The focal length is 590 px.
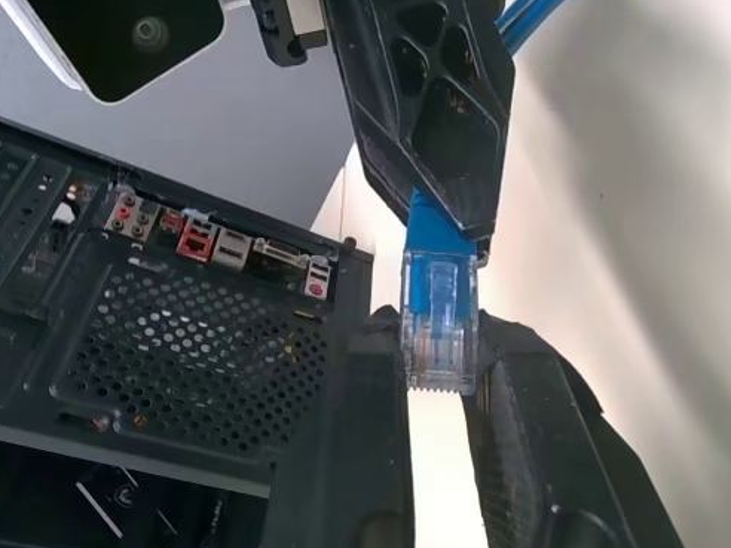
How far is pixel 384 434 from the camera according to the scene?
6.3 cm

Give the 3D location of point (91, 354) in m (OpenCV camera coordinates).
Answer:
(-0.143, 0.042, 0.307)

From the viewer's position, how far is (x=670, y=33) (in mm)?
197

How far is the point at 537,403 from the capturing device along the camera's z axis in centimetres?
7.0

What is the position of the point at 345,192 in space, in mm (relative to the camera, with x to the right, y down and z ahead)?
(-20, -83, 595)

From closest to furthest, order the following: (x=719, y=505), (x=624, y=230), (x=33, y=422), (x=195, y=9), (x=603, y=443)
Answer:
(x=603, y=443), (x=719, y=505), (x=195, y=9), (x=624, y=230), (x=33, y=422)

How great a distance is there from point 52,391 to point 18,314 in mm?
50

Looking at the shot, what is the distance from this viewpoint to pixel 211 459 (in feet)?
0.964

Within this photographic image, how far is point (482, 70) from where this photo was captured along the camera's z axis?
9.3cm

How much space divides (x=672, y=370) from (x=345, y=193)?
469mm

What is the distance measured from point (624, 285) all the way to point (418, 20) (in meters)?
0.116

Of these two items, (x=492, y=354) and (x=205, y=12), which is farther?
(x=205, y=12)

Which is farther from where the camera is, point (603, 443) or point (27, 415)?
point (27, 415)

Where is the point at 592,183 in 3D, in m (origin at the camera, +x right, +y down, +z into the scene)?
(0.083, -0.033, 0.210)

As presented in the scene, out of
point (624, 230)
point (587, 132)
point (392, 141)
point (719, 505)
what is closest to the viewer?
point (392, 141)

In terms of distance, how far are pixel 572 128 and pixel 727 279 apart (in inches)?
4.38

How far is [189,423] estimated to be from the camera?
0.302 meters

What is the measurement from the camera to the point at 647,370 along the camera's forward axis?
0.154m

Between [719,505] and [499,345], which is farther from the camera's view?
[719,505]

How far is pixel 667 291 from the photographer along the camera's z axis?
0.519 feet

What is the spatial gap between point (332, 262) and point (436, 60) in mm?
335

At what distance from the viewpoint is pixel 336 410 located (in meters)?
0.068
